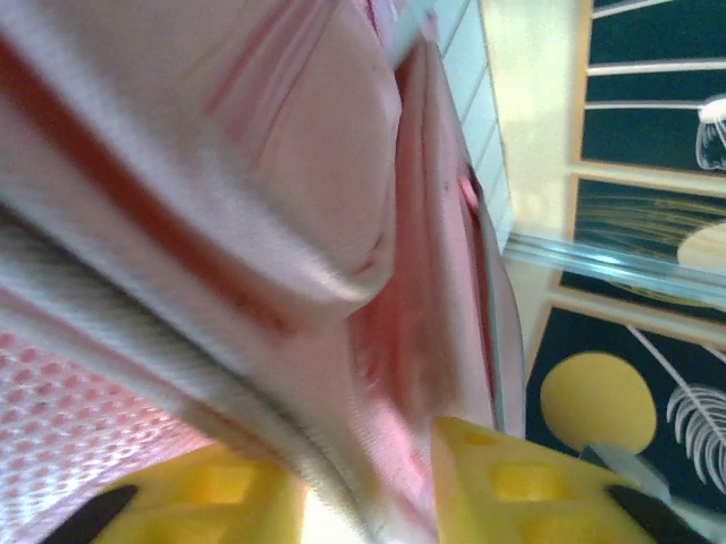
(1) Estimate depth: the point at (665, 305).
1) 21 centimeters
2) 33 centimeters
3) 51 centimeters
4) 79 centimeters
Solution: 4
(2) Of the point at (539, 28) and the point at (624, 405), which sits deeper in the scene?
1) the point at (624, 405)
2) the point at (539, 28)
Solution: 1
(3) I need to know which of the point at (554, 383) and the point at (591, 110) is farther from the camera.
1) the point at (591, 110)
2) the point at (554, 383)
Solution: 2
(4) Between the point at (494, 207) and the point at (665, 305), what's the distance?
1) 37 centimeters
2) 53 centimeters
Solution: 1
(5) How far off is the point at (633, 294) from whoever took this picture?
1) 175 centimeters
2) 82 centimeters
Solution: 2
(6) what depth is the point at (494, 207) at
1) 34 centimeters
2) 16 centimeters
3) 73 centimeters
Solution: 3
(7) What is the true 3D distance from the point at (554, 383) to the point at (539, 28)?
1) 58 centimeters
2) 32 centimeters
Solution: 1
